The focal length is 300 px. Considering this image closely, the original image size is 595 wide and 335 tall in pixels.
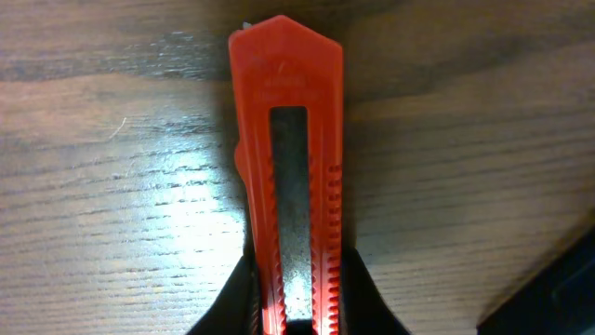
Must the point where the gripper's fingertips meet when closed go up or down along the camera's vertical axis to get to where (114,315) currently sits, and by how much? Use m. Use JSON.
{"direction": "down", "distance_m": 0.021}

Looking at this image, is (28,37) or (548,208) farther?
(548,208)

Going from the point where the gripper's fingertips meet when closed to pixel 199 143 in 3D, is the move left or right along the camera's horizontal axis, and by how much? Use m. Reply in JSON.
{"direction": "left", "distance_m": 0.025}

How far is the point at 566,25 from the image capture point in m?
0.068

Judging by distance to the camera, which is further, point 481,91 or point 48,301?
point 48,301

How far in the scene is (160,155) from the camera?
0.271ft

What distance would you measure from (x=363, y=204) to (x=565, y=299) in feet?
0.234

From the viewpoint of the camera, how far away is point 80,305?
10.8 centimetres

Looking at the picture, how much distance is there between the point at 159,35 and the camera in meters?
0.069

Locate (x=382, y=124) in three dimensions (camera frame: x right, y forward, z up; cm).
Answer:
(2.3, 7.9, 1.1)

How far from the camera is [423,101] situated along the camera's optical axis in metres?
0.076

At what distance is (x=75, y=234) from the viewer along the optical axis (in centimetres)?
9.4

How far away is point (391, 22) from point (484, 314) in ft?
0.356

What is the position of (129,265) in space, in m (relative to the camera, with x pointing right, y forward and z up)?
(-0.055, 0.100, -0.033)

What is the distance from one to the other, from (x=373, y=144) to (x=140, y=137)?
6.2 centimetres

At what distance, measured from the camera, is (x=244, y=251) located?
97mm

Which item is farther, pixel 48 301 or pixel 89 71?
pixel 48 301

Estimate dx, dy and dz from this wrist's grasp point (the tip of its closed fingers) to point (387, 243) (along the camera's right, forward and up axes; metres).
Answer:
(0.030, 0.001, 0.010)

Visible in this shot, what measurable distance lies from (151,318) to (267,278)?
0.059 metres

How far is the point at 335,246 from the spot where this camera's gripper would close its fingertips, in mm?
23

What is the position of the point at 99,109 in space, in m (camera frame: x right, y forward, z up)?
(-0.050, 0.077, 0.015)

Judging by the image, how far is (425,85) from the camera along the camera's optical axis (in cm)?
7.4

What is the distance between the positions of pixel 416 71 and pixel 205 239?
7.7cm

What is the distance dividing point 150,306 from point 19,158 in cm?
6.4

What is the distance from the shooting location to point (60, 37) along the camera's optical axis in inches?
2.73
